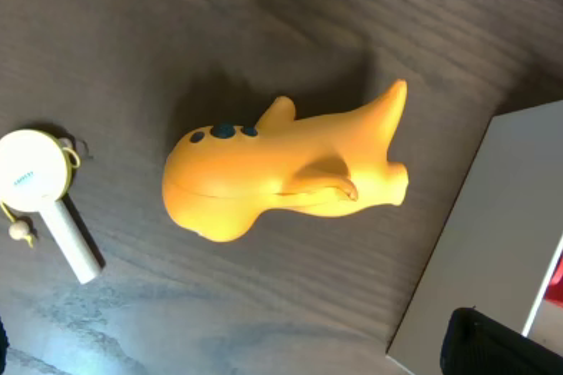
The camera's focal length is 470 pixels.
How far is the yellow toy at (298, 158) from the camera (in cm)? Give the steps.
Actual size: about 13.0 cm
Edges: (164, 188), (391, 139)
Apparent size = sqrt((391 - 164)^2 + (188 - 139)^2) = 232 px
Distance = focal length * actual size / apparent size = 470 * 13.0 / 232 = 26.3 cm
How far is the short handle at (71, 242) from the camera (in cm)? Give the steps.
Actual size: about 5.2 cm
Edges: (50, 205), (92, 278)
Apparent size = sqrt((92 - 50)^2 + (278 - 205)^2) = 84 px
Distance = focal length * actual size / apparent size = 470 * 5.2 / 84 = 29.1 cm
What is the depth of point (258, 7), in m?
0.318
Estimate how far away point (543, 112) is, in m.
0.279
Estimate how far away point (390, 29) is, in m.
0.327
